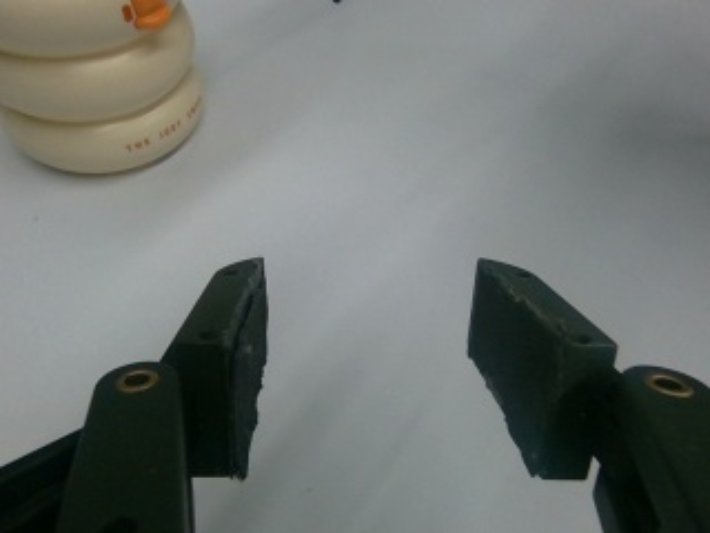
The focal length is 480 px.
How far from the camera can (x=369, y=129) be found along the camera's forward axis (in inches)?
11.31

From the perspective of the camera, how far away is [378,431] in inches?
7.28

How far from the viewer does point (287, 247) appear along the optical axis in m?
0.230

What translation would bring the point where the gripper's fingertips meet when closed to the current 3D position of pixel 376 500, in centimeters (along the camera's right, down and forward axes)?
(0.3, 7.7, 5.8)

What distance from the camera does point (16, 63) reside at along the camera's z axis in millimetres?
186

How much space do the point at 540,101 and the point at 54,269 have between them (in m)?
0.306

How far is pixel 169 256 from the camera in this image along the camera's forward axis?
8.58 inches

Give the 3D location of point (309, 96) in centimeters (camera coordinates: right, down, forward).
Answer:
(-2.9, -10.6, 29.9)

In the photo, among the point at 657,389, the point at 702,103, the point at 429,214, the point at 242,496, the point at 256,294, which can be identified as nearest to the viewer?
the point at 657,389

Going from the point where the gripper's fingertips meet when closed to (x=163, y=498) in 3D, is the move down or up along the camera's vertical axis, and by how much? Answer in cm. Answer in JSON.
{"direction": "down", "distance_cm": 1.8}

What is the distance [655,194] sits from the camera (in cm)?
28.7

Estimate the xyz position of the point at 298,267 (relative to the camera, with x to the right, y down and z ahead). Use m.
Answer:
(-0.027, 0.001, 0.224)

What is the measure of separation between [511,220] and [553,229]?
0.073 feet

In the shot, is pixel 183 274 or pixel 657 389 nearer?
pixel 657 389

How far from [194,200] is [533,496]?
0.197 m

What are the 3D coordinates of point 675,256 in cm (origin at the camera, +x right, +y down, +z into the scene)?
(16.7, -0.5, 26.0)

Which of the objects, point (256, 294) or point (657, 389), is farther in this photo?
point (256, 294)

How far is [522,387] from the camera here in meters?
0.082

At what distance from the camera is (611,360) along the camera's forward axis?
0.238 feet

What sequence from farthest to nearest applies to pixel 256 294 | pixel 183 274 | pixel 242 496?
1. pixel 183 274
2. pixel 242 496
3. pixel 256 294

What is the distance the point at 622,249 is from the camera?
0.258 m

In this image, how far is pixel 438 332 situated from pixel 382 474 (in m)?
0.066

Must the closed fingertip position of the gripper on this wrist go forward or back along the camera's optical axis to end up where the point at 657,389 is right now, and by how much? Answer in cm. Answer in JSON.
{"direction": "back", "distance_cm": 4.6}

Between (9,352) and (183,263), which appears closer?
(9,352)

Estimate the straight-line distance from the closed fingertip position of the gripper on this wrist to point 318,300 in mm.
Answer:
105

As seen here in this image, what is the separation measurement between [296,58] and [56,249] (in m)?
0.198

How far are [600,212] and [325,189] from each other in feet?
0.499
